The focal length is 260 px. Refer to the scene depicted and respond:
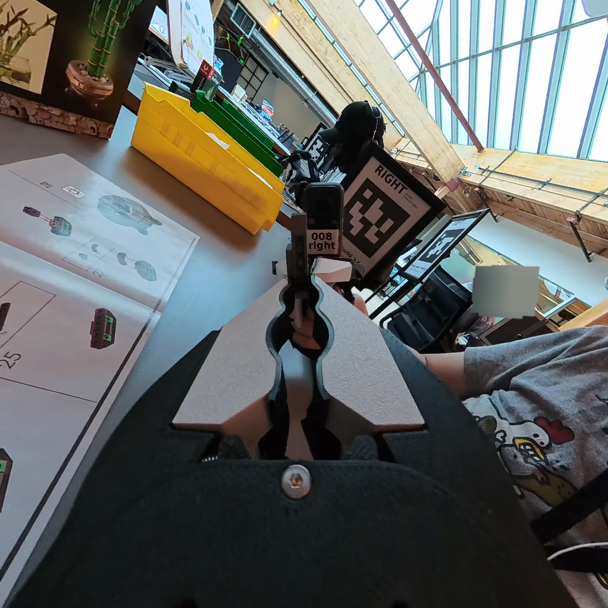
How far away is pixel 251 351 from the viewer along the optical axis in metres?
0.086

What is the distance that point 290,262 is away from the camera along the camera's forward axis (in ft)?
0.450

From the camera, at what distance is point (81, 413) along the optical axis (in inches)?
5.86

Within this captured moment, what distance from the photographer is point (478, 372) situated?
1.285ft

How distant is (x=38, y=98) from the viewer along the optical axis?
0.300 m

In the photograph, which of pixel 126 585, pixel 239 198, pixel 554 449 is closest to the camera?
pixel 126 585

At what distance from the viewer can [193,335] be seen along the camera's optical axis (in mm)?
247

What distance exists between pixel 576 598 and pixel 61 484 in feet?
1.246

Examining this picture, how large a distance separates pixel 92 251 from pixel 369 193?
62.4 cm

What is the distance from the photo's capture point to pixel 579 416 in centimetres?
27.4

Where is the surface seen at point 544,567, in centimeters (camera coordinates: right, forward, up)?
(4.0, 4.3, -4.4)

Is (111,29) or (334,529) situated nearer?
(334,529)

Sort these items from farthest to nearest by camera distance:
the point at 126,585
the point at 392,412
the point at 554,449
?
1. the point at 554,449
2. the point at 392,412
3. the point at 126,585

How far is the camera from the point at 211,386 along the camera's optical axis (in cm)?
7.4

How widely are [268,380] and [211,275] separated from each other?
0.294m

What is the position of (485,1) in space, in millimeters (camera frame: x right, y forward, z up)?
(3254, 4563, 5413)

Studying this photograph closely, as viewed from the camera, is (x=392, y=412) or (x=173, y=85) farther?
(x=173, y=85)

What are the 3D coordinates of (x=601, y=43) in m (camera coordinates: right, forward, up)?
(4.358, 3.736, 3.810)

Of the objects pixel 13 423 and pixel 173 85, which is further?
pixel 173 85

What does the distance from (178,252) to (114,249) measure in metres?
0.077

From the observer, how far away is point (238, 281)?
0.375 meters

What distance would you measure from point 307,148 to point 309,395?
1852 millimetres

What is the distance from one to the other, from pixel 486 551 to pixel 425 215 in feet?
2.367
